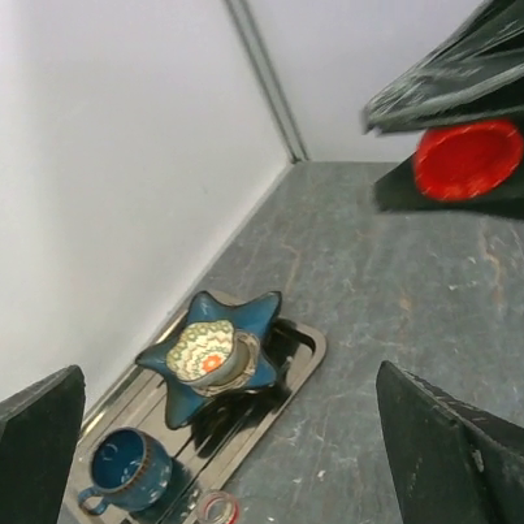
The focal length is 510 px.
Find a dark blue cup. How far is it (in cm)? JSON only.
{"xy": [129, 462], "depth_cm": 58.2}
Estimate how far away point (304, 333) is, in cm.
63.6
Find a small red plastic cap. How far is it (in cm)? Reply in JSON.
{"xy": [460, 161], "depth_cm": 16.5}
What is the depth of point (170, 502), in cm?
56.5
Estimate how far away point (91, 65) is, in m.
0.658
